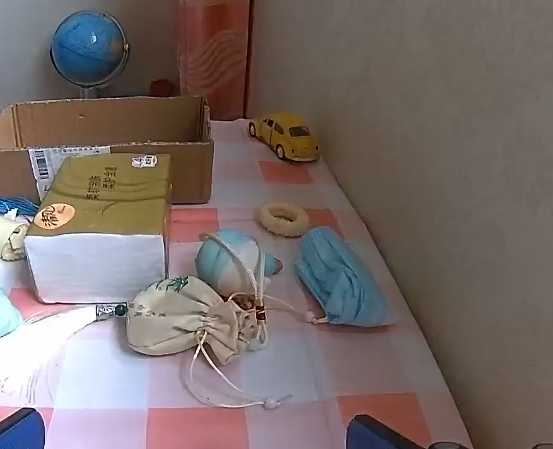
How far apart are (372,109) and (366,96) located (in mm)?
22

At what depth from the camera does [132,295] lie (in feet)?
1.023

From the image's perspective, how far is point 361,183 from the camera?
471 mm

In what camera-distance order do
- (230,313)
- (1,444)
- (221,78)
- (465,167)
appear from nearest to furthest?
1. (1,444)
2. (230,313)
3. (465,167)
4. (221,78)

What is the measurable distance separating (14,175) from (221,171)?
0.712ft

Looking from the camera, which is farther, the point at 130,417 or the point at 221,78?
the point at 221,78

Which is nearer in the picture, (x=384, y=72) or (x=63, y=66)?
(x=384, y=72)

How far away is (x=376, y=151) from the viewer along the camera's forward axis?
1.430ft

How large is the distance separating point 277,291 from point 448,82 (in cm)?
20.2

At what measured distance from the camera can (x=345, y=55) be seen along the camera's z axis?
0.496 metres

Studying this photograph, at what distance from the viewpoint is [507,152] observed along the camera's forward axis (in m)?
0.258

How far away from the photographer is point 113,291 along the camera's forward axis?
0.309 m

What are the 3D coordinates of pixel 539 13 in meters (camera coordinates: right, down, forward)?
(0.150, -0.123, 0.215)

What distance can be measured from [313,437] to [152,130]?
1.305ft

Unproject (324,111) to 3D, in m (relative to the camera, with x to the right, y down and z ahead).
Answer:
(0.062, -0.141, 0.573)

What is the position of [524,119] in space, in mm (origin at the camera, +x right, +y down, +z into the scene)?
(144, -65, 241)

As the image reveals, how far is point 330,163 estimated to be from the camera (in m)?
0.556

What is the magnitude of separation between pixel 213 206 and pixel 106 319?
17.2cm

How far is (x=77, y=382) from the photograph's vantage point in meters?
0.252

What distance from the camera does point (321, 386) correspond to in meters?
0.272

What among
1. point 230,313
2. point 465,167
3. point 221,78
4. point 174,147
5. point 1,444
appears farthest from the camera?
point 221,78

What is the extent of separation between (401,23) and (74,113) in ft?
1.183

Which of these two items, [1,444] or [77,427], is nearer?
[1,444]
